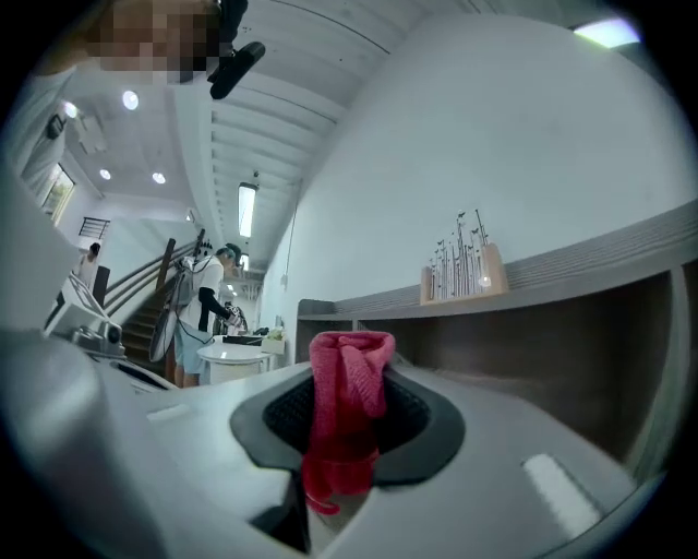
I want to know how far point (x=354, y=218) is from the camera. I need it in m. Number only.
0.574
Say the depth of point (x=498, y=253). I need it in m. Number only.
0.139
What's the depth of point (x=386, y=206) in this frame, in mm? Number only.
432
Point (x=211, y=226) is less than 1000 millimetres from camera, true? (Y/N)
N
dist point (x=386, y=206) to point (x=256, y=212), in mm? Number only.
2724
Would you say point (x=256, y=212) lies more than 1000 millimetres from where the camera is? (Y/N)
Y
